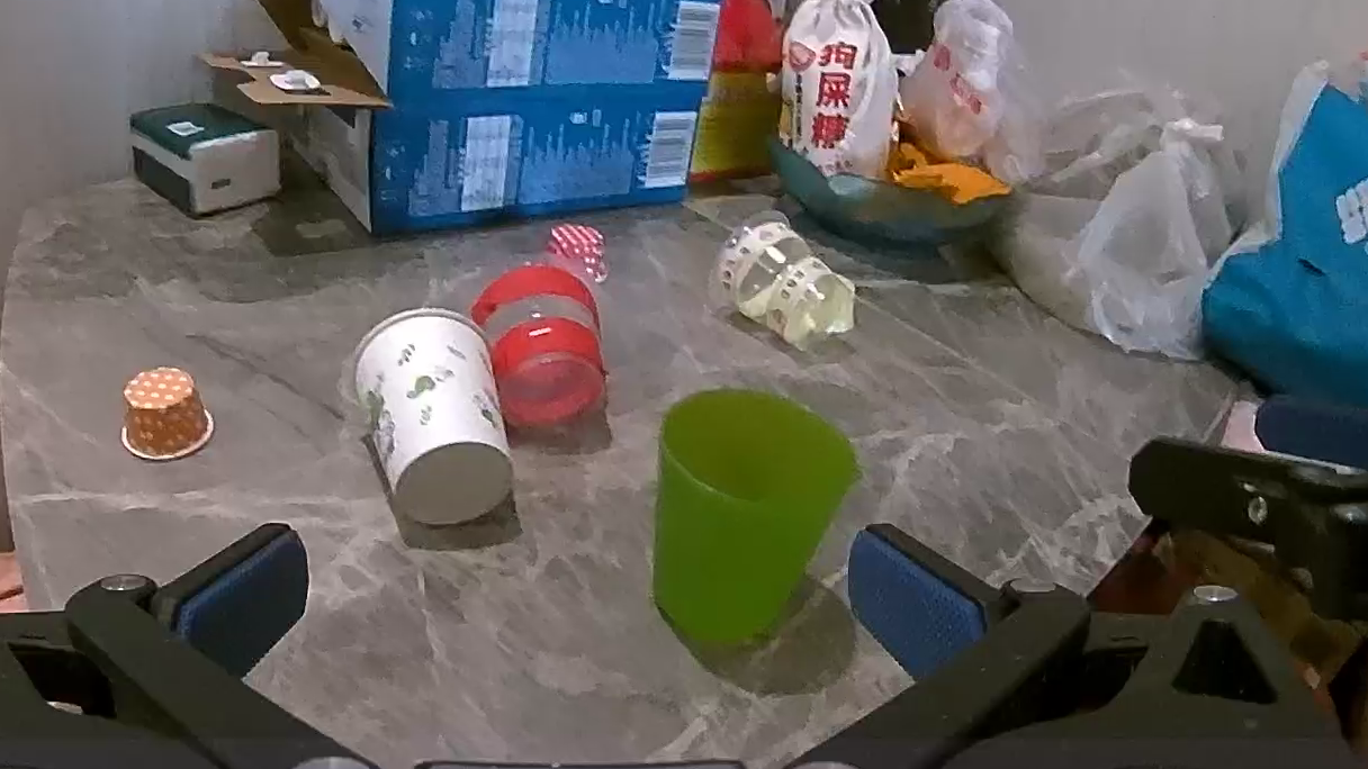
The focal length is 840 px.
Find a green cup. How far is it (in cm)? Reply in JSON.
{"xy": [741, 514], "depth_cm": 27.1}
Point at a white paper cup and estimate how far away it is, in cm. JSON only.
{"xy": [422, 382], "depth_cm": 35.2}
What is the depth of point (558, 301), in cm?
42.3
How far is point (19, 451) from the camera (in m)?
0.355
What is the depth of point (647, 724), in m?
0.277
